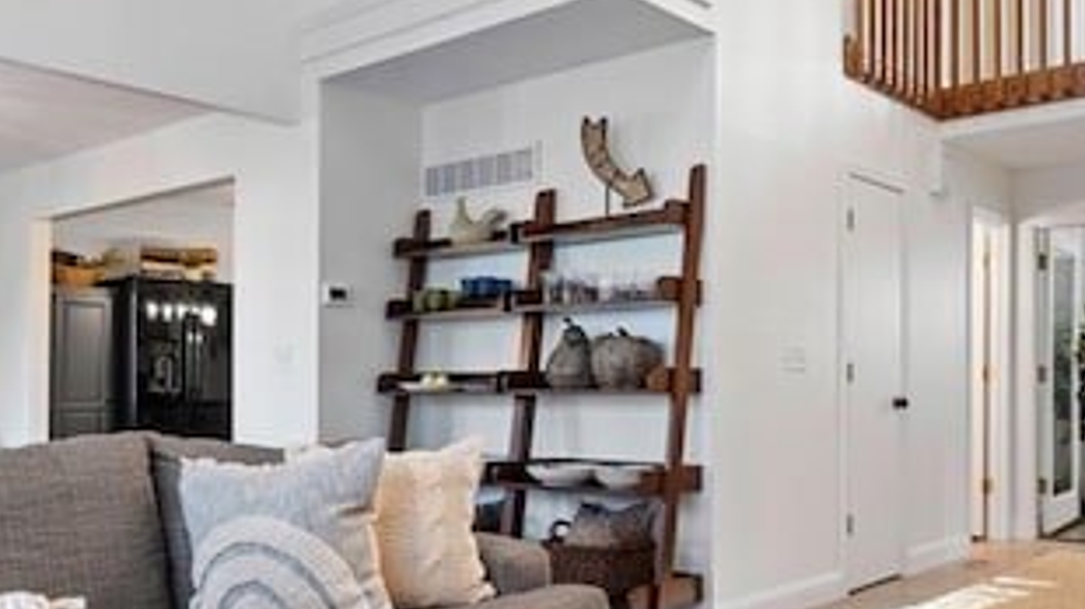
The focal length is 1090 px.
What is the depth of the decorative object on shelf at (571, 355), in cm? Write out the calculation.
Edge pixels: (568, 320), (568, 389)
Real span ≈ 30.7 cm
Span in pixels = 389 − 320 = 69 px
Depth = focal length × real span ÷ span in pixels = 1090 × 30.7 ÷ 69 = 485.0 cm
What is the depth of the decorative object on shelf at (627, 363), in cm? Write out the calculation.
Edge pixels: (589, 359), (664, 359)
Real span ≈ 32.0 cm
Span in pixels = 664 − 589 = 75 px
Depth = focal length × real span ÷ span in pixels = 1090 × 32.0 ÷ 75 = 465.1 cm
